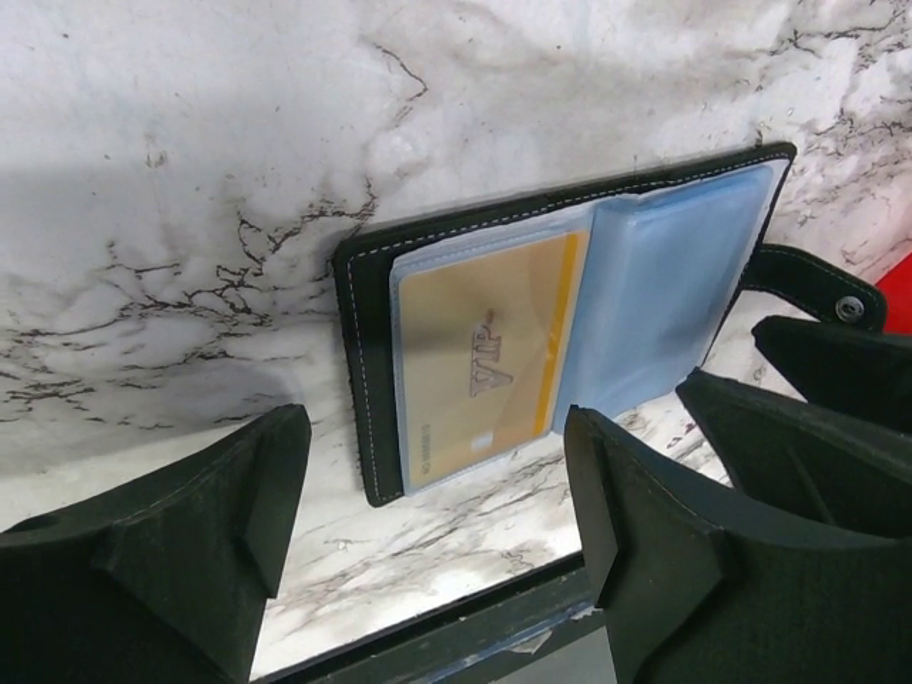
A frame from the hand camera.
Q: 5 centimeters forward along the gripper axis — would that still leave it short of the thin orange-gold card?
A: no
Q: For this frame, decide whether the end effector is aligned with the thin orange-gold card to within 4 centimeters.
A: yes
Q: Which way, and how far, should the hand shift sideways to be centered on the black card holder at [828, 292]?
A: To line the gripper up with the black card holder, it needs to move 14.1 centimeters right.
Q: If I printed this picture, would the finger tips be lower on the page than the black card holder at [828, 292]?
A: Yes.
